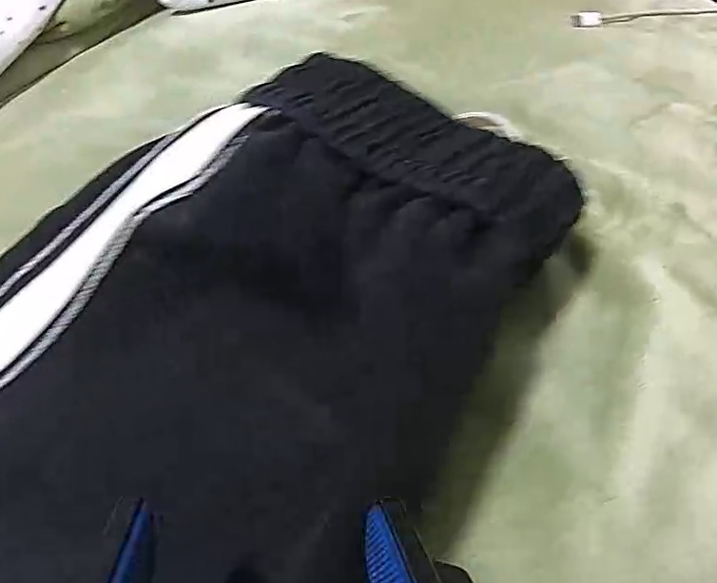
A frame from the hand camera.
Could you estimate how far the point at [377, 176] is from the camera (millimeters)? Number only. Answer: 199
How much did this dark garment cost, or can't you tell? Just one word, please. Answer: Unknown
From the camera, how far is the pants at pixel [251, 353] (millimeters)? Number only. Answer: 191
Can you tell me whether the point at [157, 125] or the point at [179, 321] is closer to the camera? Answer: point at [179, 321]
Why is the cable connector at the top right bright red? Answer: The connector at the top right isn't red; it's white.
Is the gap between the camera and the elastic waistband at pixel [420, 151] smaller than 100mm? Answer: No.
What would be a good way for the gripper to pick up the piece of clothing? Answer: Pinch a fold of the fabric firmly between the jaws and lift slowly so it doesn't slip.
